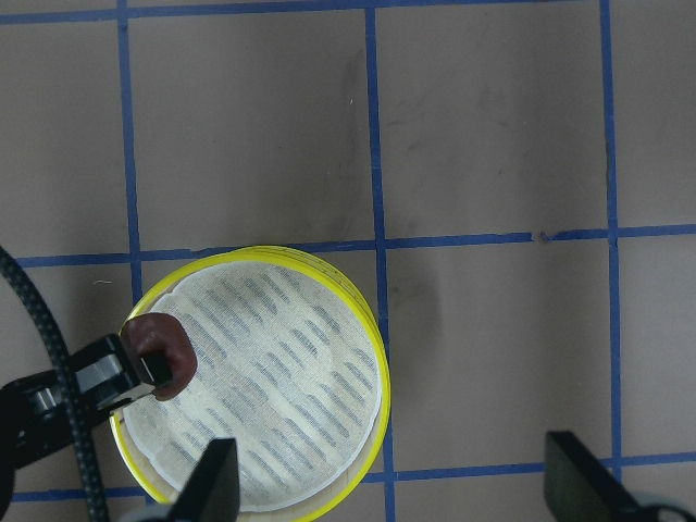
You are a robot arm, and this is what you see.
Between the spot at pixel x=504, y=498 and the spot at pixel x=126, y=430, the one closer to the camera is the spot at pixel x=126, y=430.
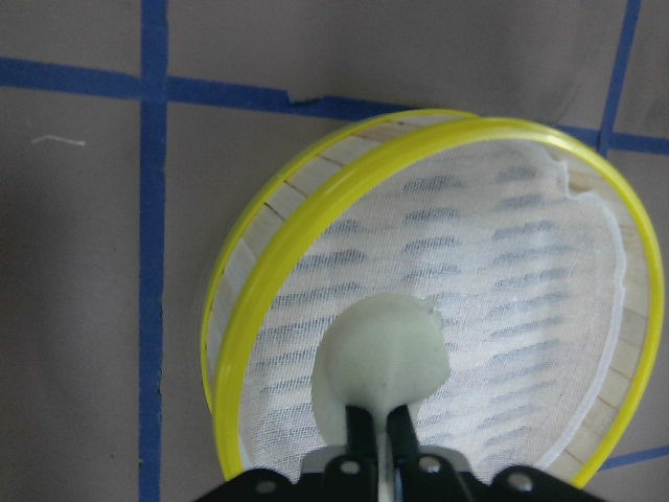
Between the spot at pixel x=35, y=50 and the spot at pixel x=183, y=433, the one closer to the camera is the spot at pixel x=35, y=50.
